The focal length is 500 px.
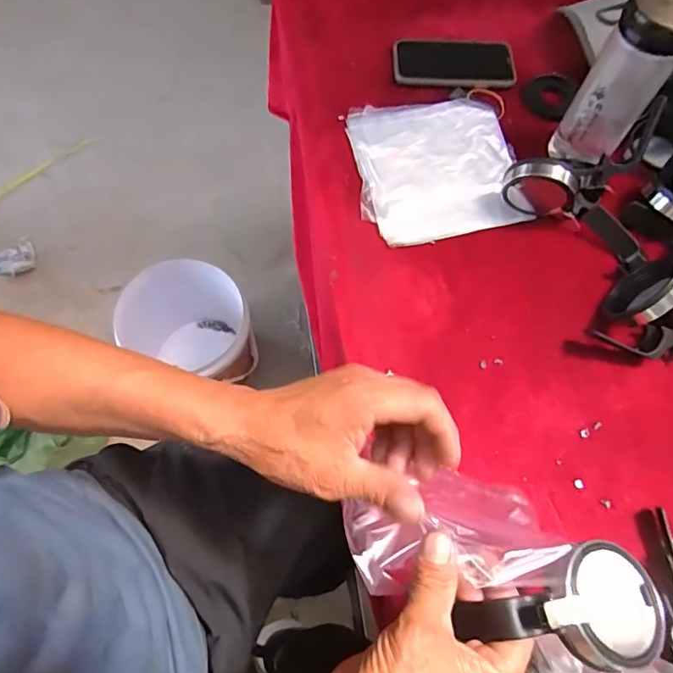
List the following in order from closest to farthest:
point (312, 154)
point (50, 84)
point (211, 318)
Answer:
point (312, 154) < point (211, 318) < point (50, 84)

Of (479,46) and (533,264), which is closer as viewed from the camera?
(533,264)

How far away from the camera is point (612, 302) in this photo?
501 millimetres

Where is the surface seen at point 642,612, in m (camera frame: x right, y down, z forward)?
(0.227, 0.205, 0.371)

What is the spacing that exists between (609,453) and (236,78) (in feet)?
5.347

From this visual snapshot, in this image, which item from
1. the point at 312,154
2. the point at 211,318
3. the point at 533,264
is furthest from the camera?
the point at 211,318

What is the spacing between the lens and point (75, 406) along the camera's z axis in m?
0.354

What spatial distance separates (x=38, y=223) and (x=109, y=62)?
58.8 cm

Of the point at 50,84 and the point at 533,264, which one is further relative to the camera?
the point at 50,84

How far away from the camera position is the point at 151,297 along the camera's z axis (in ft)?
3.741

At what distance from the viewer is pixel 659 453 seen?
0.449 meters

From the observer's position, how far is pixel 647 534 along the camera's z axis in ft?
1.358

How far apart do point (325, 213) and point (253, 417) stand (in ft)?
0.948

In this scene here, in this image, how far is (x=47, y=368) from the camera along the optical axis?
0.353m

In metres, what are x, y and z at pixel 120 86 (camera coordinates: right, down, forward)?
(-0.705, -0.813, 1.657)

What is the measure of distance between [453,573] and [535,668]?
131 mm

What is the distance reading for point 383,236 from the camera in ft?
1.740

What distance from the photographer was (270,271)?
4.685 feet

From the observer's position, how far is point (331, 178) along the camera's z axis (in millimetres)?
557

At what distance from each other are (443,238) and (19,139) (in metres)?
1.607

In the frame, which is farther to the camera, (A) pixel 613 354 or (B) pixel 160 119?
(B) pixel 160 119

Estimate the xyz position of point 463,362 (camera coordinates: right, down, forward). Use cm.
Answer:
(11.8, 2.5, 47.6)

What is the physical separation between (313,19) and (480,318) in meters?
0.467
